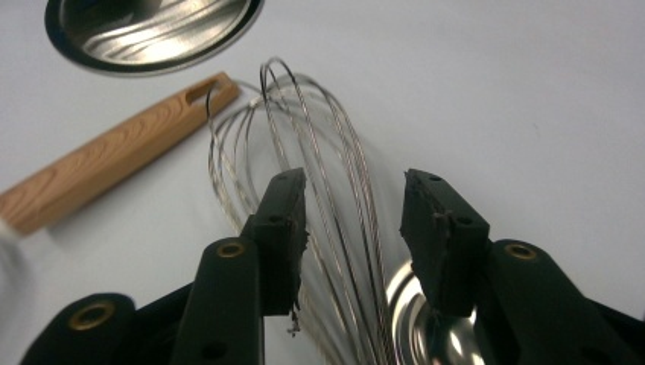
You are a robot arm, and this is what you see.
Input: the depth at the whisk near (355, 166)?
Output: 17.0 cm.
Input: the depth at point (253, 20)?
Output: 21.6 cm.
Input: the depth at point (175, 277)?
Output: 14.9 cm.
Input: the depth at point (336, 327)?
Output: 13.9 cm.
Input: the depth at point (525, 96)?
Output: 18.8 cm.
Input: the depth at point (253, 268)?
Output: 6.6 cm.
